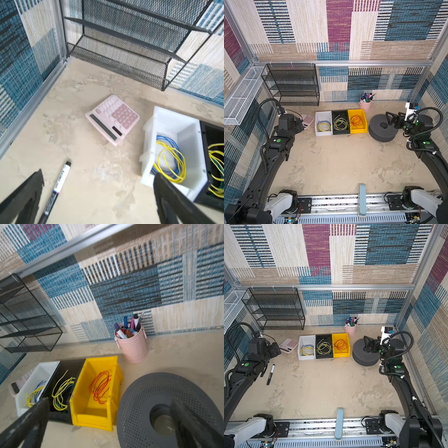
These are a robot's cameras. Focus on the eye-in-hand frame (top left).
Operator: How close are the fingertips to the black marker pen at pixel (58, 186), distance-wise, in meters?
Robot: About 0.244 m
